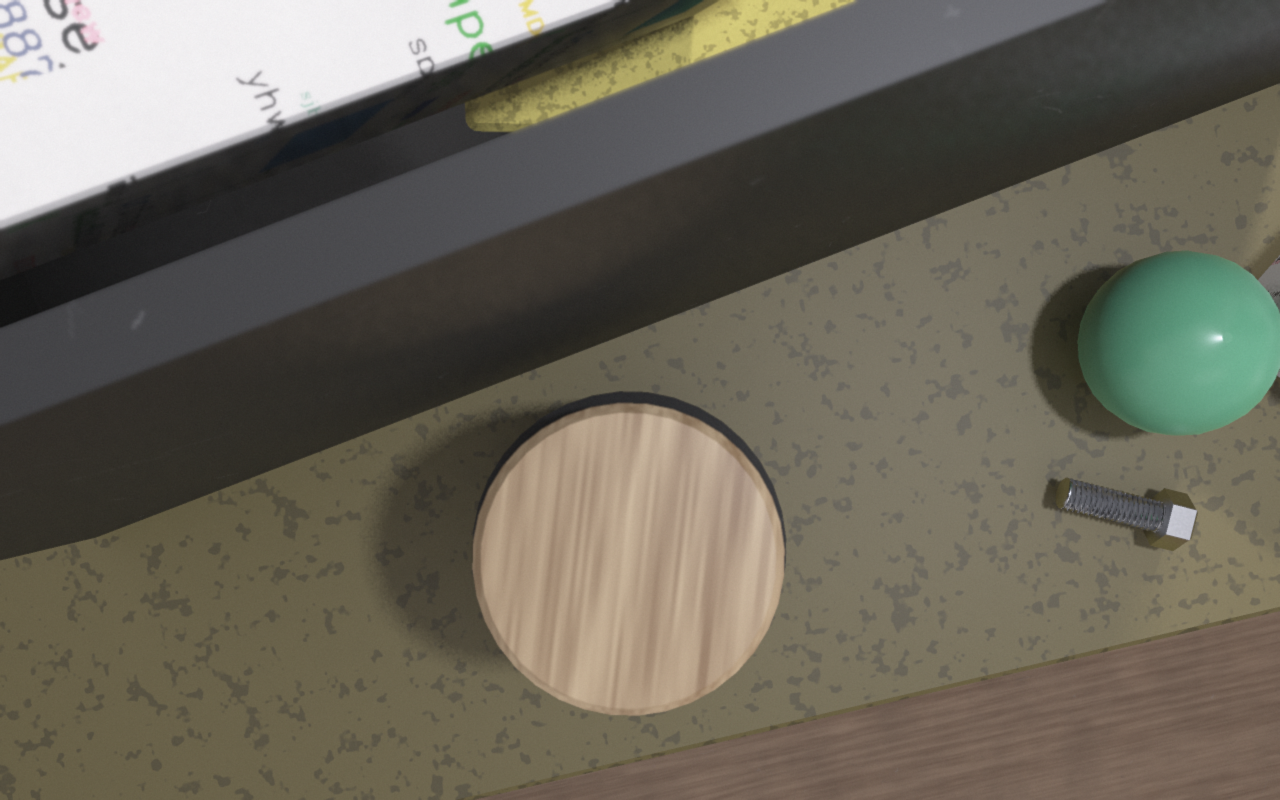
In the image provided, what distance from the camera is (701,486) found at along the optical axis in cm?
22.5

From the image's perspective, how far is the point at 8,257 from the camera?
0.160 metres

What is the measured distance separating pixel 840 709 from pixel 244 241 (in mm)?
268

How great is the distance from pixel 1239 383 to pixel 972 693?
104.5cm

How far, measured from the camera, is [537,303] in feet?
0.606

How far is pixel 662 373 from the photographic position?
1.103 ft

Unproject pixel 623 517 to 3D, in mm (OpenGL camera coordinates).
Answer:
(-3, -24, -225)

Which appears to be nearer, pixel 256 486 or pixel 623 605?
pixel 623 605

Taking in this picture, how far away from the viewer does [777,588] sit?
0.226 meters

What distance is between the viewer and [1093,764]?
49.10 inches

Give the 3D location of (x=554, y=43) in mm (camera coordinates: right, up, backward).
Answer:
(-15, 61, -187)

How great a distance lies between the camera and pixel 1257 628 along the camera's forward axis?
4.095 feet

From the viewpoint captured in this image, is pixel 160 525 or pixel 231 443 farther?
pixel 160 525

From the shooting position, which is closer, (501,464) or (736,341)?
(501,464)

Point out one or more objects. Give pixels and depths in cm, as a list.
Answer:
- bolt [1151,515]: 32.4 cm
- jar [628,553]: 22.5 cm

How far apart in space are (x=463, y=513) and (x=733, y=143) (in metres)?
0.237

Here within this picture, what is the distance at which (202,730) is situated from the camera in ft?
1.100

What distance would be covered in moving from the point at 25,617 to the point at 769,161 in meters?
0.304
